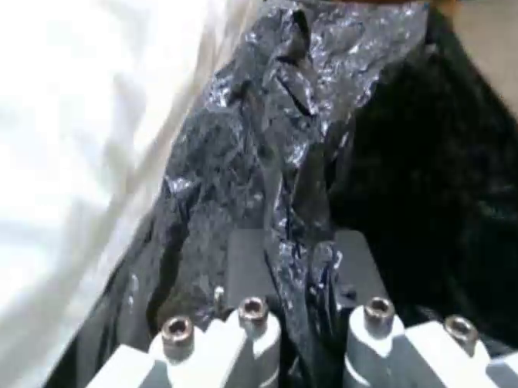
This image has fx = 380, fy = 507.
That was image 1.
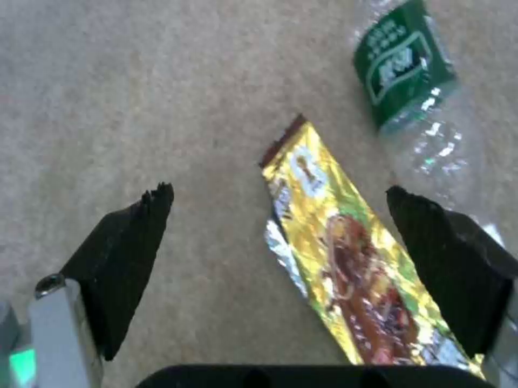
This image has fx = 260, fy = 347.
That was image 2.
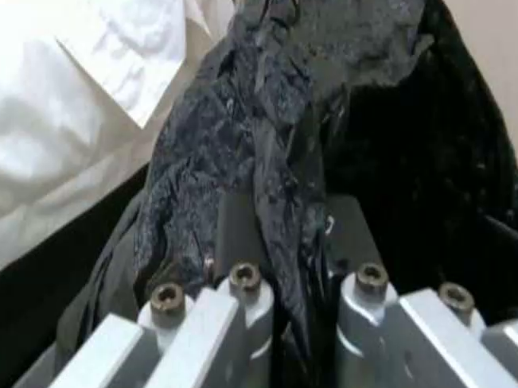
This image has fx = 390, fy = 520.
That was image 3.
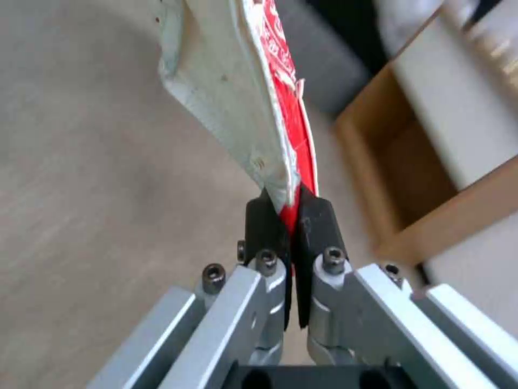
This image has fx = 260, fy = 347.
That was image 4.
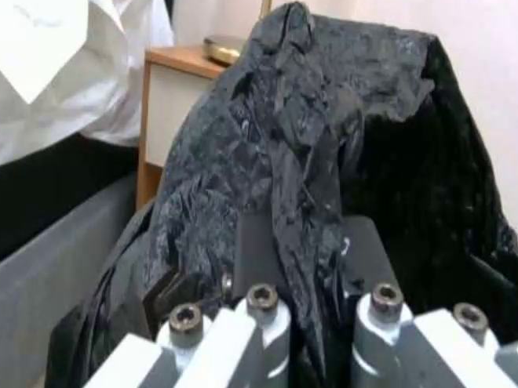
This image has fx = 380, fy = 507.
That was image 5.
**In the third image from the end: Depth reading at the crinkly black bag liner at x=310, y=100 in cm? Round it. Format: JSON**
{"value_cm": 13}

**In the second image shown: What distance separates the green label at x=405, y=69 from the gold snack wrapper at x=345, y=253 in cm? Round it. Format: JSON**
{"value_cm": 11}

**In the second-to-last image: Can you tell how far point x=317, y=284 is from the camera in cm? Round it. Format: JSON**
{"value_cm": 9}

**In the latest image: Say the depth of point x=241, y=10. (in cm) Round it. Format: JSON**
{"value_cm": 98}

